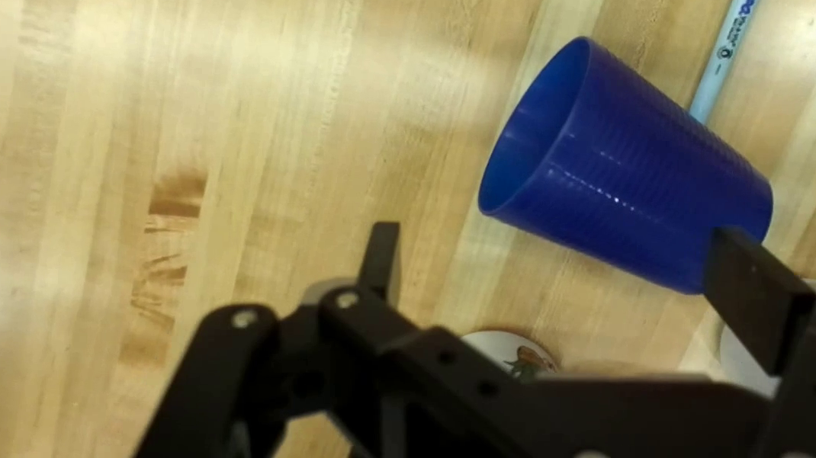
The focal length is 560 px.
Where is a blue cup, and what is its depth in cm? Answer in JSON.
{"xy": [613, 177], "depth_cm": 18.9}
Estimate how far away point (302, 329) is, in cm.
11.1
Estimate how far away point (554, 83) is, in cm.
23.9
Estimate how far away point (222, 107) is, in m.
0.28
